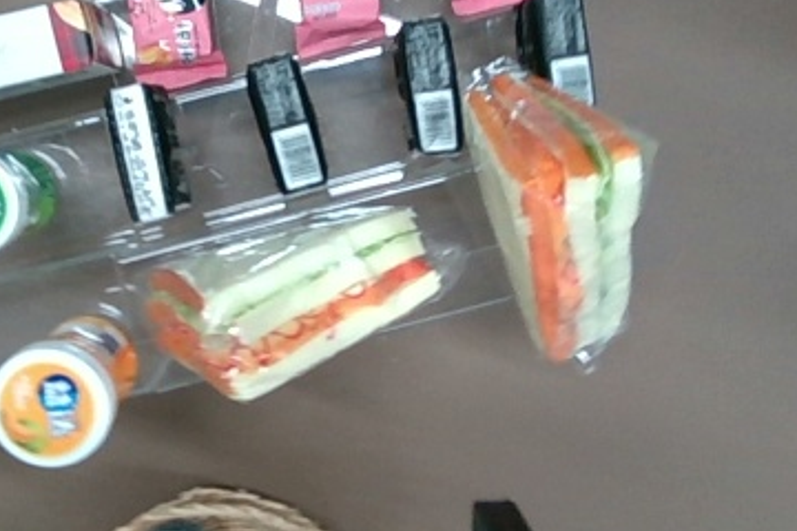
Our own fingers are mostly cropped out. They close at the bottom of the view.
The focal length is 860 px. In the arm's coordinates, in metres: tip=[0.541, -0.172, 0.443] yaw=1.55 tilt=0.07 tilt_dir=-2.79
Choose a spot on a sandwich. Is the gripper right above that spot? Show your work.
Sandwich: pixel (262, 310)
Going straight down, the gripper lands at: (277, 308)
Gap right in the image: about -0.007 m
Gap up in the image: about 0.000 m
Image right, in the arm's axes = (cos(yaw), sin(yaw)) = (cos(1.55), sin(1.55)) = (0.021, 1.000)
Image up, in the arm's axes = (-sin(yaw), cos(yaw)) = (-1.000, 0.021)
Move = gap right * image right + gap up * image up = -0.007 * (0.021, 1.000) + 0.000 * (-1.000, 0.021) = (0.000, -0.007) m
New position = tip + move = (0.541, -0.172) + (0.000, -0.007) = (0.541, -0.179) m
Distance to move = sqrt(0.000^2 + (-0.007)^2) = 0.007 m
Lined up (within 0.02 m)? 0.007 < 0.02, so yes
